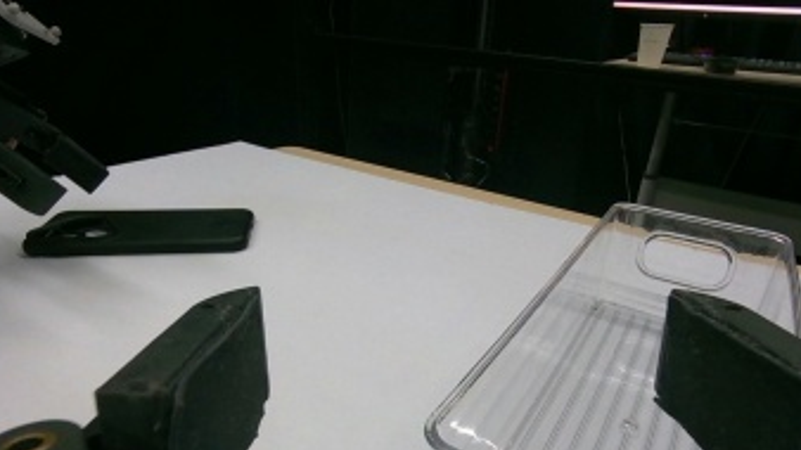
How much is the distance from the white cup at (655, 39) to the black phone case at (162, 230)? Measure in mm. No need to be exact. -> About 1290 mm, straight-line.
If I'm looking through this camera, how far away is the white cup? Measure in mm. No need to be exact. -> 1266 mm.
